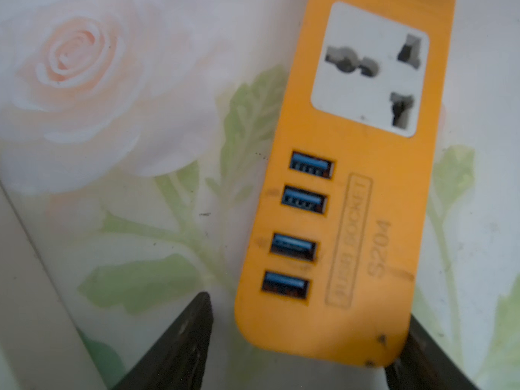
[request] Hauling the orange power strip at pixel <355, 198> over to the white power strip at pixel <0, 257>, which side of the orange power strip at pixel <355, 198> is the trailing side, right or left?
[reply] right
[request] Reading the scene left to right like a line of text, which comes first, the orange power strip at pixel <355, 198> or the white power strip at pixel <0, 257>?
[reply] the white power strip
